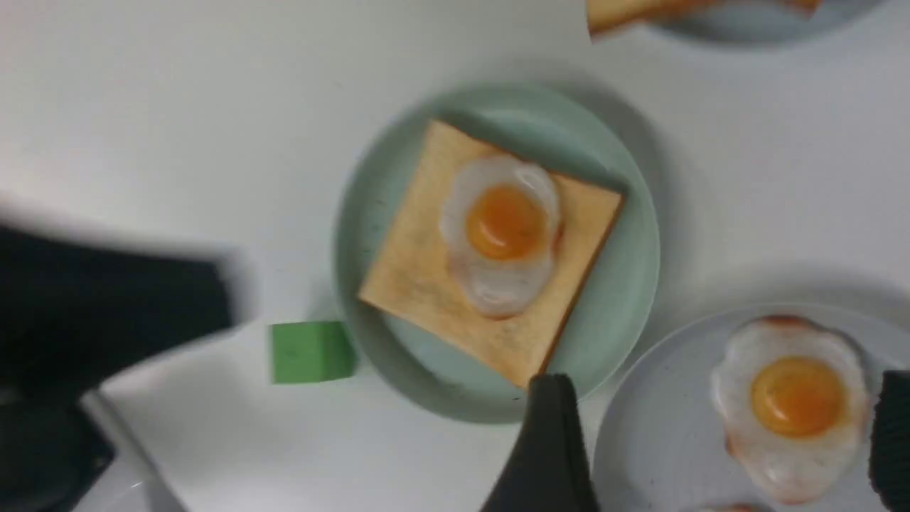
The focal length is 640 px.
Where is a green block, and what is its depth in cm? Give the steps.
Location: (314, 358)
Edges: (271, 354), (351, 349)
Span in pixels = sqrt((351 - 271)^2 + (354 - 349)^2) = 80 px
True span ≈ 4.7 cm
Distance = focal length * true span / span in pixels = 640 * 4.7 / 80 = 37.6 cm
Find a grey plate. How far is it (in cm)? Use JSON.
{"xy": [747, 22], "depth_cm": 33.6}
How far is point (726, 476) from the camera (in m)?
0.34
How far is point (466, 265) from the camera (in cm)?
37.1
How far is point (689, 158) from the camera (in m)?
0.35
